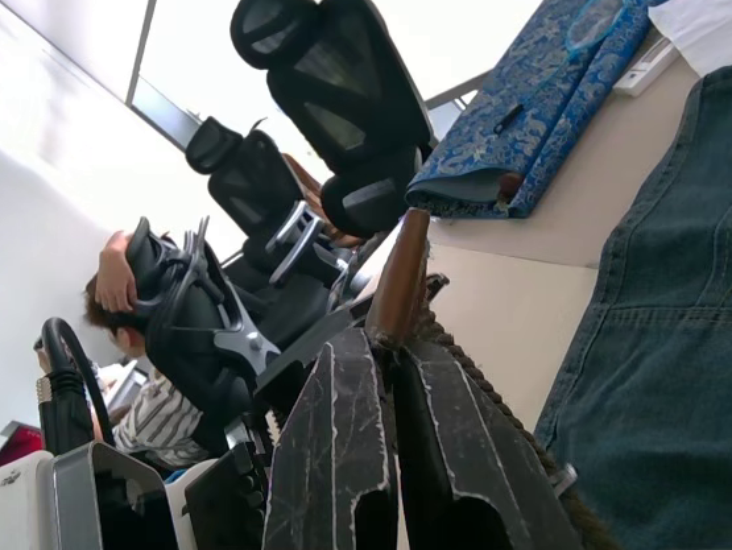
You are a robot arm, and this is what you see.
Operator: Estimate depth: the point at [592, 50].
Robot: 53.7 centimeters
Operator: For this image, determine the depth of the point at [482, 234].
Robot: 52.2 centimeters
Operator: What's the camera's distance to the person @ [149, 409]?
Robot: 121.9 centimeters
Operator: Relative to the point at [723, 352], how far back does the point at [546, 371] sit?
Robot: 8.8 centimeters
Operator: Tell me the distance between the camera and the point at [489, 207].
Robot: 53.6 centimeters
